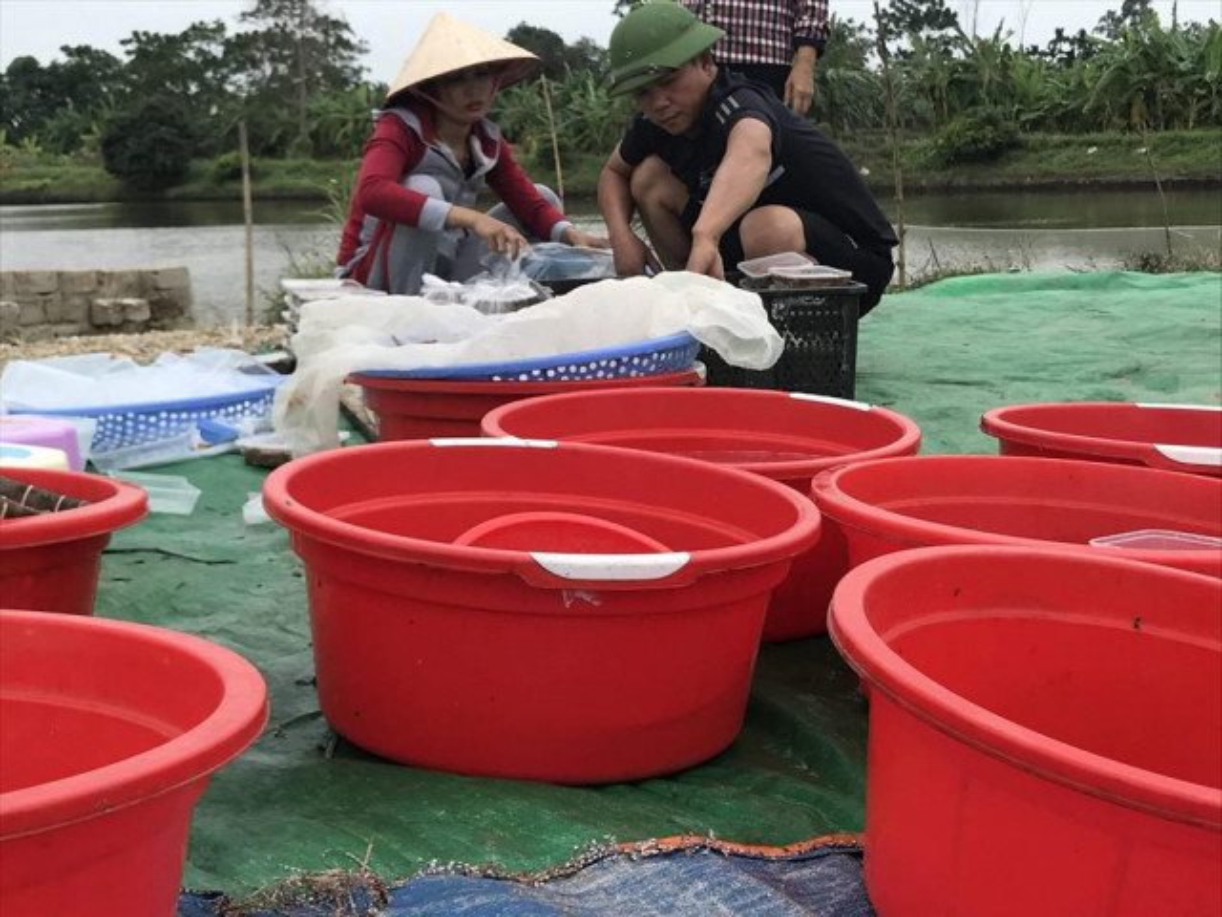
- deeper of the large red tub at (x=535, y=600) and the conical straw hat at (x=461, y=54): the conical straw hat
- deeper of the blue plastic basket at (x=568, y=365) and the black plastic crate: the black plastic crate
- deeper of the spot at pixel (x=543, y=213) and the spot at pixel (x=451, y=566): the spot at pixel (x=543, y=213)
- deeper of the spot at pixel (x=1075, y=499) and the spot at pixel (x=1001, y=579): the spot at pixel (x=1075, y=499)
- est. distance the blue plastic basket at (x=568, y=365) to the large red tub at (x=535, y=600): 105 centimetres
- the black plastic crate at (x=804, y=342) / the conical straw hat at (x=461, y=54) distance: 106 centimetres
